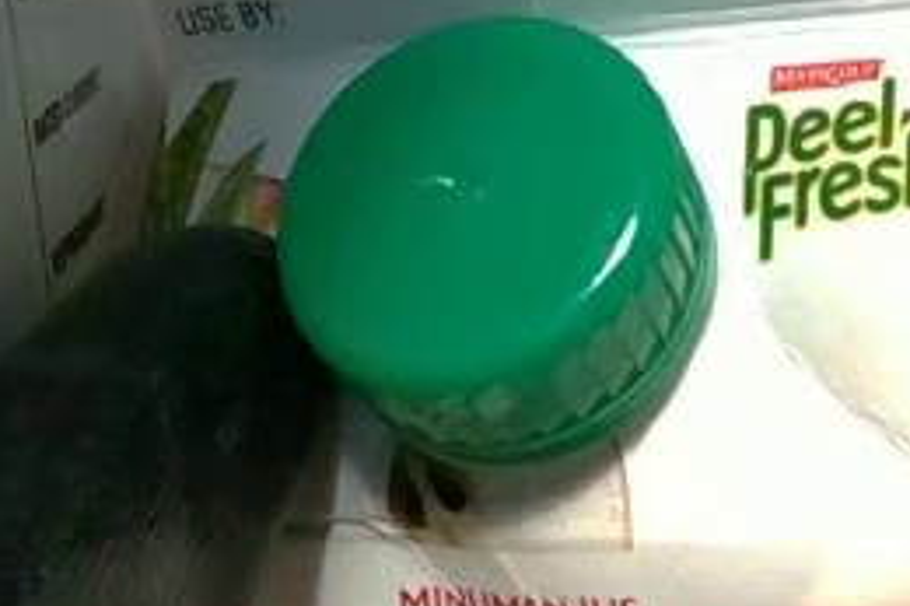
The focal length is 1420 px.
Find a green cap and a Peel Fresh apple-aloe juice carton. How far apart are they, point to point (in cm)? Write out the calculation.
Green cap: pixel (495, 239), depth ≈ 8.2 cm
Peel Fresh apple-aloe juice carton: pixel (670, 520), depth ≈ 8.7 cm
Difference in the image plane ≈ 2.0 cm
Depth difference = 8.7 − 8.2 = 0.5 cm
Distance = √(difference in the image plane² + depth difference²) = √(2.0² + 0.5²) = 2.1 cm
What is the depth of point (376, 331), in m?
0.082
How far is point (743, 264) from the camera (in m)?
0.093
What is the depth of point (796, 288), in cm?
9.2
